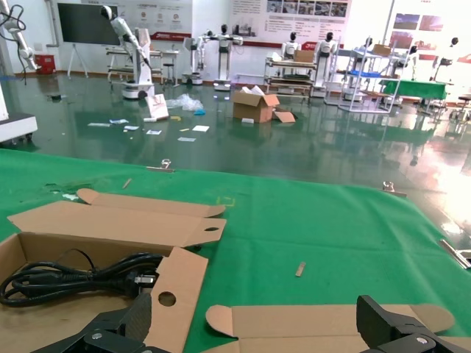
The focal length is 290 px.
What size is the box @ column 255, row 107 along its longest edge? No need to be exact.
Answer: approximately 0.6 metres
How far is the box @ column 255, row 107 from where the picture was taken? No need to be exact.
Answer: approximately 4.1 metres
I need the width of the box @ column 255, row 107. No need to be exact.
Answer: approximately 0.4 metres
